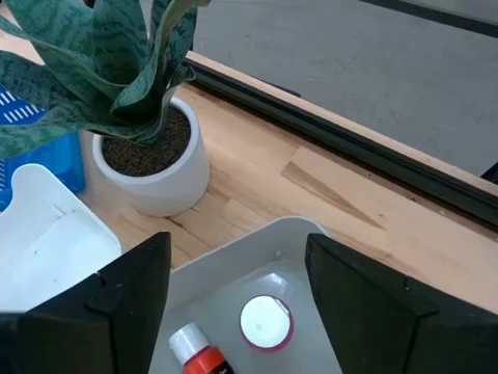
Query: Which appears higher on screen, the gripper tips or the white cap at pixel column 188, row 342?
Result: The gripper tips
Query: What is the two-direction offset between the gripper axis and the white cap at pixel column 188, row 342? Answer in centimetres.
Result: Left: 2.5cm / down: 14.1cm
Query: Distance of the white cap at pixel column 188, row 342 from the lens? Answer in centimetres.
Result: 25.2cm
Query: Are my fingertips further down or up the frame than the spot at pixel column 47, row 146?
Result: Down
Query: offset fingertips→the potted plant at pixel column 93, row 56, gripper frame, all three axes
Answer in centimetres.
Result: Left: 8.6cm / up: 5.9cm / forward: 14.1cm
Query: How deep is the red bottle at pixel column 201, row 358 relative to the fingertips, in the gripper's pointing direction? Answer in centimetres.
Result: 8.9cm
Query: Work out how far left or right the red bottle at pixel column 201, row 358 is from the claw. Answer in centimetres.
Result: Left: 1.5cm
